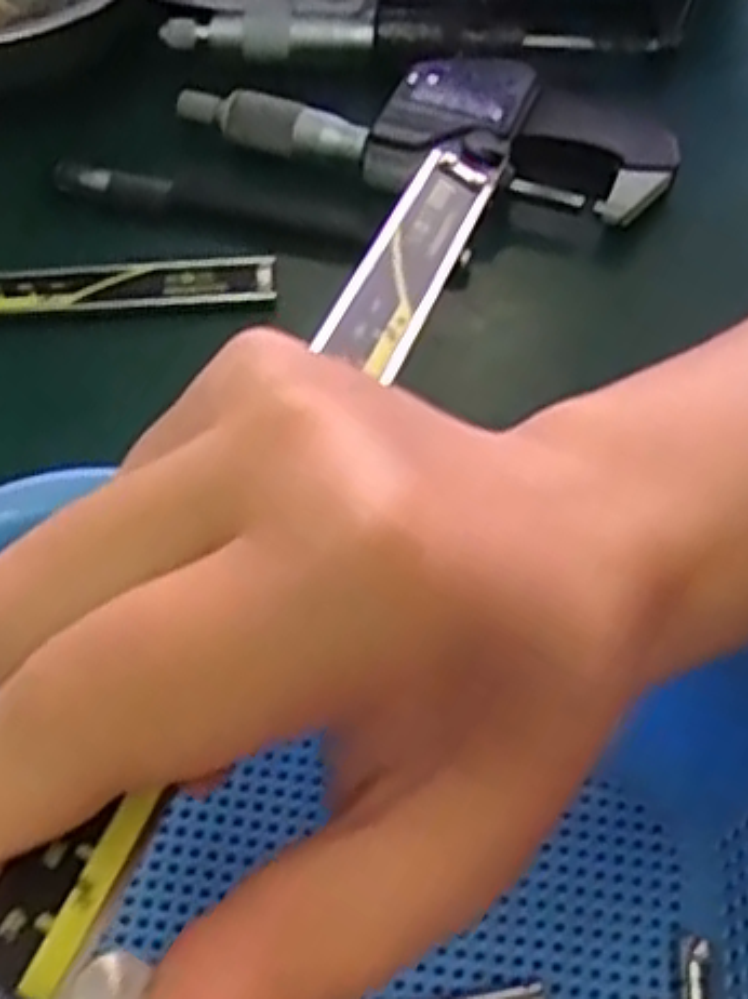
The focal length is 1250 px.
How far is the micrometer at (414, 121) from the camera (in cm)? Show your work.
Endpoints: (182, 92), (680, 162)
Real span ≈ 16.5 cm
Apparent span = √((680 − 182)² + (162 − 92)²) = 503 px
Distance = focal length × real span / apparent span = 1250 × 16.5 / 503 = 41.0 cm
